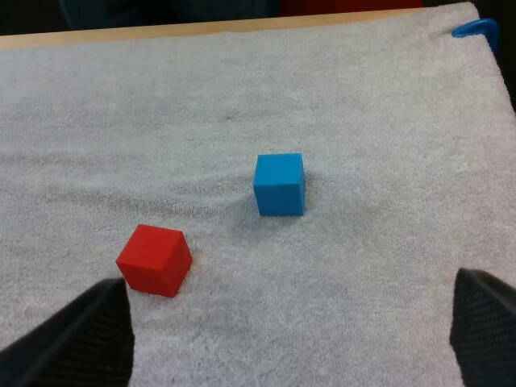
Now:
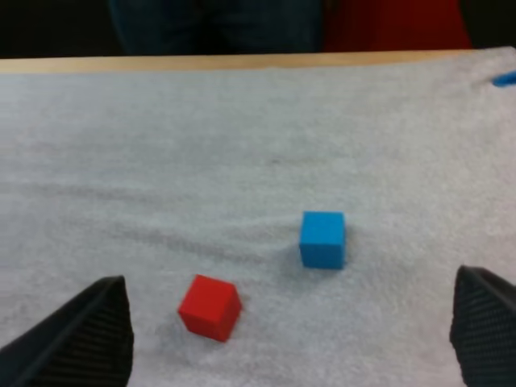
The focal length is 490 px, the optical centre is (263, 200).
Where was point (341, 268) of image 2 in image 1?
[301, 214]
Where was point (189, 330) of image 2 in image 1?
[130, 284]
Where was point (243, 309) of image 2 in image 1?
[194, 262]
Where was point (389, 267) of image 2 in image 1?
[352, 209]
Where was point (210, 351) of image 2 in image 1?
[156, 307]
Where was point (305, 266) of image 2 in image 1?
[262, 215]
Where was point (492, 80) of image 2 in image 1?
[451, 31]
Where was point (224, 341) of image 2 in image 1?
[173, 296]
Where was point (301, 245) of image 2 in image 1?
[257, 190]
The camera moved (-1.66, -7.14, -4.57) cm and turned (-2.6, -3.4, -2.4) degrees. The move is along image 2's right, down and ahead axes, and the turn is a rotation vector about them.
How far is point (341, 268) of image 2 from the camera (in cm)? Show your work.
In image 1: (301, 214)
Lens distortion: small
Corrected for the turn = (301, 214) rotated by (2.6, 3.4, 2.4) degrees = (330, 194)
Disparity in y = 194 − 268 = -74 px
Pixels from centre = 194 − 200 = -6 px
Depth = (focal length × move down − pixels from centre × move ahead) / disparity = (490 × (-7.14) − (-6) × (-4.57)) / (-74) = (-3498.6 − 27.42) / (-74) = -3526.02 / (-74) = 47.6 cm
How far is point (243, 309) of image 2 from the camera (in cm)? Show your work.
In image 1: (194, 262)
Lens distortion: small
Corrected for the turn = (194, 262) rotated by (2.6, 3.4, 2.4) degrees = (222, 237)
Disparity in y = 237 − 309 = -72 px
Pixels from centre = 237 − 200 = 37 px
Depth = (focal length × move down − pixels from centre × move ahead) / disparity = (490 × (-7.14) − 37 × (-4.57)) / (-72) = (-3498.6 − (-169.09)) / (-72) = -3329.51 / (-72) = 46.2 cm
